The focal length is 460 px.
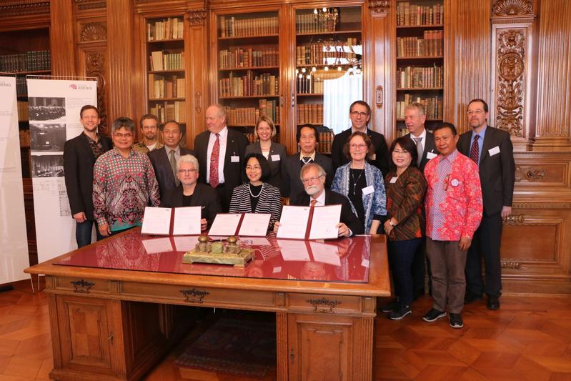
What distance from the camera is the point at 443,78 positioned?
181 inches

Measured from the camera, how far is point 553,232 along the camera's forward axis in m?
4.28

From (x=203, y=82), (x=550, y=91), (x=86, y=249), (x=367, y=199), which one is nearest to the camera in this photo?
(x=86, y=249)

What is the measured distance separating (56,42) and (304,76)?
2.88 metres

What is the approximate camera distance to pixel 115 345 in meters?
2.53

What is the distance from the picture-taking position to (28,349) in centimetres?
321

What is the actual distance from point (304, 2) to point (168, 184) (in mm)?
2413

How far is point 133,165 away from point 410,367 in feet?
8.34

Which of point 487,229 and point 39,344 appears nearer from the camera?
point 39,344

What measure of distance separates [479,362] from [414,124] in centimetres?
194

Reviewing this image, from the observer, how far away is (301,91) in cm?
495

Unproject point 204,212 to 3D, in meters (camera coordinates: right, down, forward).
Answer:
(-0.62, 0.17, 3.48)

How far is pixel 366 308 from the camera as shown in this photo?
2154 mm

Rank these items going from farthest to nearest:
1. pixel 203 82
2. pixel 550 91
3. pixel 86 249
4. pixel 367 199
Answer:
pixel 203 82 → pixel 550 91 → pixel 367 199 → pixel 86 249

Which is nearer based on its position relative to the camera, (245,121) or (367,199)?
(367,199)

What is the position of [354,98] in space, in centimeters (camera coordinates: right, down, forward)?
(73, -98, 482)

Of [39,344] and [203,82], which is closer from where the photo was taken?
[39,344]

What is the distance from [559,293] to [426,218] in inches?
70.6

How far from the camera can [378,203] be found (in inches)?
138

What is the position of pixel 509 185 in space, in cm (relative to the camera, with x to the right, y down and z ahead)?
(189, -4, 383)

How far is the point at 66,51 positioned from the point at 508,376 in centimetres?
531

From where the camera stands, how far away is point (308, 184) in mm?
3172

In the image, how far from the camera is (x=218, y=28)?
5070 mm
